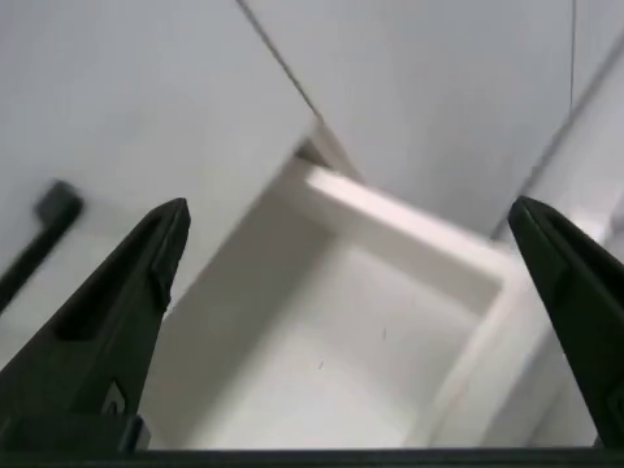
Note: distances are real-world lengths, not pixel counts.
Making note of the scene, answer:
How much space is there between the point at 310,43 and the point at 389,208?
0.13m

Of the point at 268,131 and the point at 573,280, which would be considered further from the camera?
the point at 268,131

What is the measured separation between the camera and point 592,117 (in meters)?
0.78

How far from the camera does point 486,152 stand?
0.54 meters

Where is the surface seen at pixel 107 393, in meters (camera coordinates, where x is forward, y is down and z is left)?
(0.079, 0.030, 0.038)

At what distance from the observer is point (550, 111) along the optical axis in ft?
2.12

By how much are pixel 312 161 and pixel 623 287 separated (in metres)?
0.28

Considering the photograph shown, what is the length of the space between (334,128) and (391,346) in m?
0.21

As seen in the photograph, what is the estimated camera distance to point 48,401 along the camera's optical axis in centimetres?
6.8

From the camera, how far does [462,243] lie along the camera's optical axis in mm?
279

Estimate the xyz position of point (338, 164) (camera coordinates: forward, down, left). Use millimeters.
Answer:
(361, -59, -22)

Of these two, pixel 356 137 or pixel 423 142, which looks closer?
pixel 356 137

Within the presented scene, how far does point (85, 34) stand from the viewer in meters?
0.21

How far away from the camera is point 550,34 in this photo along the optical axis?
546 millimetres

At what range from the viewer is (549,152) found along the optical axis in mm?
715

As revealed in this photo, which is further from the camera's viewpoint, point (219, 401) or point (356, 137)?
point (219, 401)

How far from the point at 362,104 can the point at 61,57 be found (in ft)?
0.72

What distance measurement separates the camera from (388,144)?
15.55 inches

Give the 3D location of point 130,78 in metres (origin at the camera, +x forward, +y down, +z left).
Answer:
(0.227, -0.082, 0.096)

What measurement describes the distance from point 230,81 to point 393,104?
0.17 m

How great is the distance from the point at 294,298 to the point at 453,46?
0.31 metres

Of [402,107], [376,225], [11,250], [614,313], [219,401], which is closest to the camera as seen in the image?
[614,313]

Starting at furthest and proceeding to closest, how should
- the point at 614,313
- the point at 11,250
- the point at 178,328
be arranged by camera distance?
the point at 178,328 > the point at 11,250 > the point at 614,313
